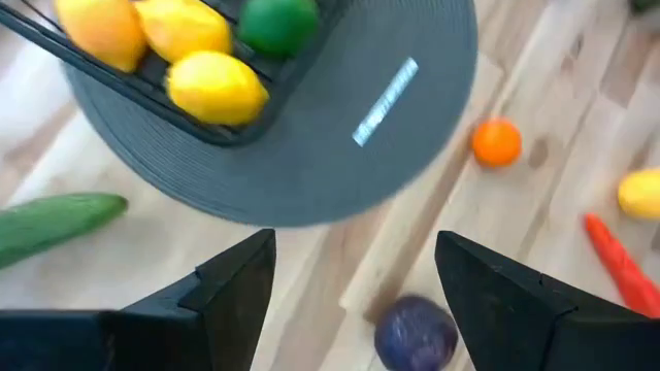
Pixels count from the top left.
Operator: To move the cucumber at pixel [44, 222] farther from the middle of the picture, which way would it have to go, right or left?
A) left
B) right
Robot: A
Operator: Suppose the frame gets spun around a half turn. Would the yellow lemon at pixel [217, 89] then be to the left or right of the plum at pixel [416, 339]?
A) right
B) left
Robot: A
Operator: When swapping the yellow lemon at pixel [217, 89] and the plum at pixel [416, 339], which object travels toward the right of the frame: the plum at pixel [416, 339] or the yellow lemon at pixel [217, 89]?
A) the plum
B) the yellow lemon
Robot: B
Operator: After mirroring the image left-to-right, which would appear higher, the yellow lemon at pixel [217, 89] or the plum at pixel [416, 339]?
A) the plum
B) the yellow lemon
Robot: B
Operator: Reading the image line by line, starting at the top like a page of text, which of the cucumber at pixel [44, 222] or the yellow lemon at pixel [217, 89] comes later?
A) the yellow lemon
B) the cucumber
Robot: B
